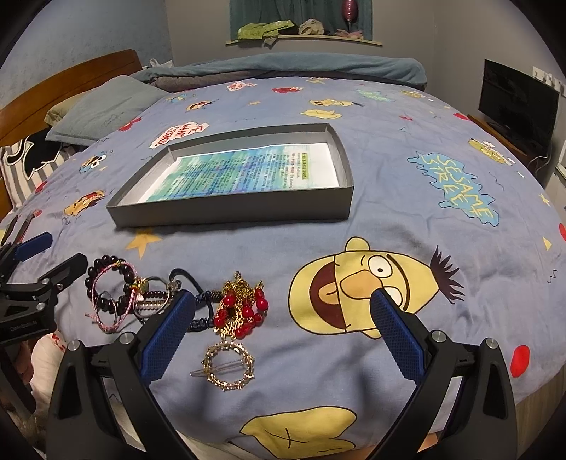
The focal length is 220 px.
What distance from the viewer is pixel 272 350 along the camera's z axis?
14.3 cm

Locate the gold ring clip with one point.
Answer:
[228,366]

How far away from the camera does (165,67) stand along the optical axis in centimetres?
97.9

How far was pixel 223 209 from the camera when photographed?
199 millimetres

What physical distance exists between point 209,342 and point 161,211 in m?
0.141

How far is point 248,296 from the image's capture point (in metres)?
0.169

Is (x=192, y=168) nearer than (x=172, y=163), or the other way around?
(x=192, y=168)

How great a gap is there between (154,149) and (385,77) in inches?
45.70

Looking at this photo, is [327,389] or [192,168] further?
[192,168]

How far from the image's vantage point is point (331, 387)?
120mm

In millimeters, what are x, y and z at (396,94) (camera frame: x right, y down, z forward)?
(470, -555, 656)

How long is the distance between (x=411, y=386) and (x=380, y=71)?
1304 millimetres

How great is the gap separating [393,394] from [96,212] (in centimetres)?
44.9

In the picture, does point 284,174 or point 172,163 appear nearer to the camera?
point 284,174

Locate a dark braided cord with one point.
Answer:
(200,323)

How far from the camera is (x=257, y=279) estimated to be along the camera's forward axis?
0.580ft

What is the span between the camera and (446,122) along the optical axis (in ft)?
1.459

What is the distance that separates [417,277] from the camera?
160mm

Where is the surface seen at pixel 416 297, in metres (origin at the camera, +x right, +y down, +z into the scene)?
(0.114, 0.054, 0.149)
